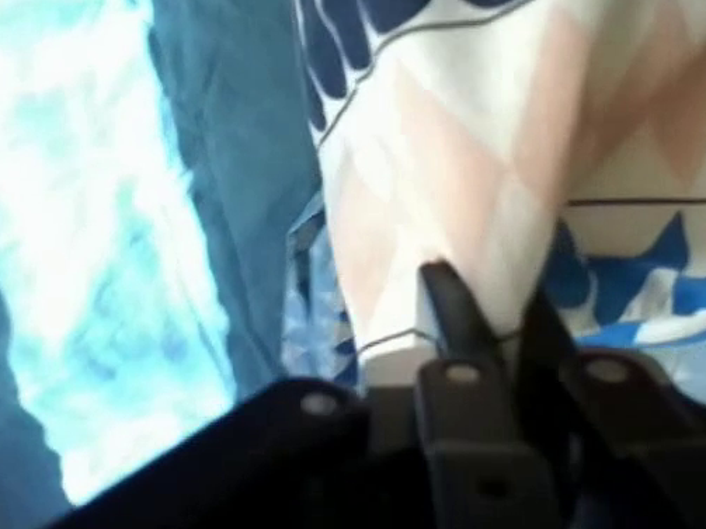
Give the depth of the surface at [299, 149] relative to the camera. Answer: 517 millimeters
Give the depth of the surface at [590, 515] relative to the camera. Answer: 126 millimeters
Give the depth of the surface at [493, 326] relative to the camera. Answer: 149 millimeters
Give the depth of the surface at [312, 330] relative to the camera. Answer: 591 millimeters
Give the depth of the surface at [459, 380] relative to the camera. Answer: 128 millimeters
